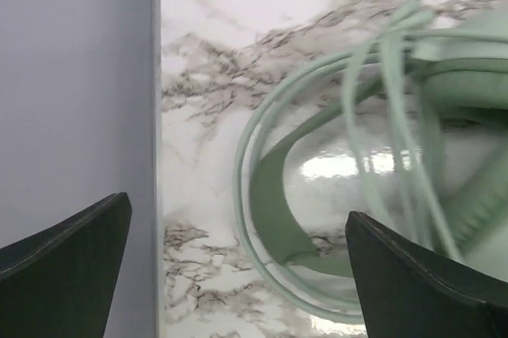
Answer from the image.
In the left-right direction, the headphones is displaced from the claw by 0.115 meters to the right.
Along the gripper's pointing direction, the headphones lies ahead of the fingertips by 0.064 meters.
